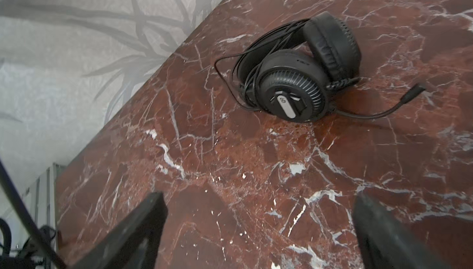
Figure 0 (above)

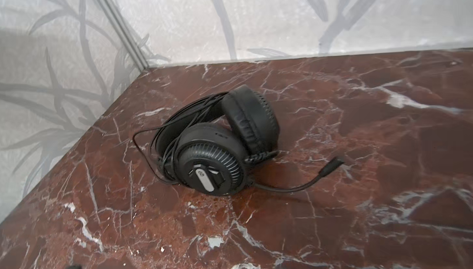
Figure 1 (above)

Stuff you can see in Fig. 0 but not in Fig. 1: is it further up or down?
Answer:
Down
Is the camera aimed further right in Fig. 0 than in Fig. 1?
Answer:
No
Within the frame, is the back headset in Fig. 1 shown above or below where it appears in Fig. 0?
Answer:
Below
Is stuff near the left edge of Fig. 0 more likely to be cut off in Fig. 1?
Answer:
Yes
